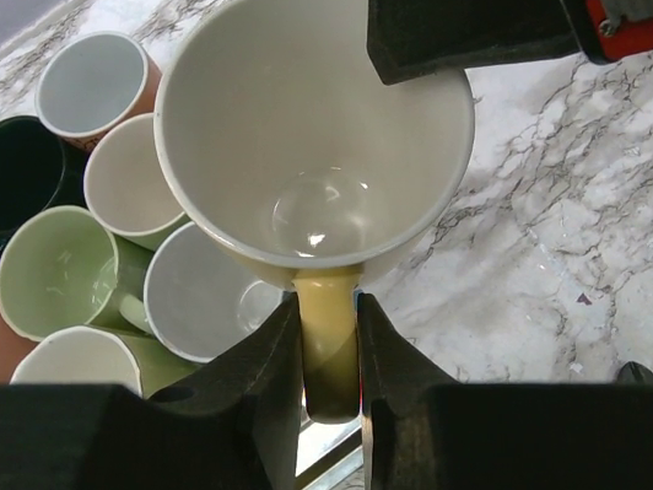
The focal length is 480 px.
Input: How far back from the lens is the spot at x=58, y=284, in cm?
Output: 35.3 centimeters
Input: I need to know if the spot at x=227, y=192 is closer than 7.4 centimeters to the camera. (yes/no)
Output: no
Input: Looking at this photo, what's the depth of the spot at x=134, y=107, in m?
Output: 0.312 meters
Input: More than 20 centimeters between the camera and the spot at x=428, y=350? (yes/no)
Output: yes
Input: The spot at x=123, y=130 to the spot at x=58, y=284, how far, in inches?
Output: 4.9 inches
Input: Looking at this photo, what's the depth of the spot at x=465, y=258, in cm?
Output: 34.3 centimeters
